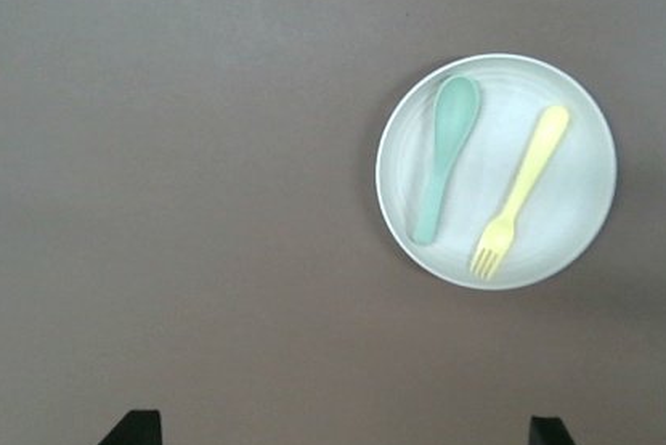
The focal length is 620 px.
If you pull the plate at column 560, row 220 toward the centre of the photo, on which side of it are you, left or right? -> left
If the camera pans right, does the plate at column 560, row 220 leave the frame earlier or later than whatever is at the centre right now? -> later
